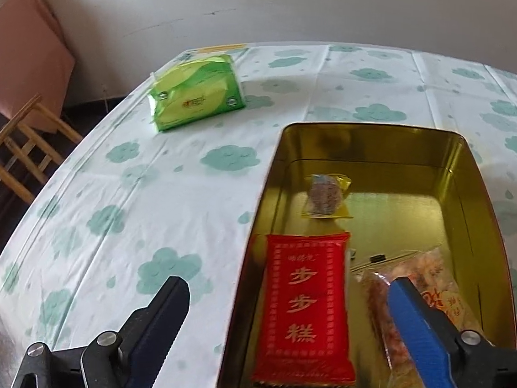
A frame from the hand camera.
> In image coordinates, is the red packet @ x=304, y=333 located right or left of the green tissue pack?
right
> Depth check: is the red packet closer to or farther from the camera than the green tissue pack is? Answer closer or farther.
closer
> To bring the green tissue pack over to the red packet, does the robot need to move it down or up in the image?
down
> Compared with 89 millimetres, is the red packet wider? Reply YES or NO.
NO
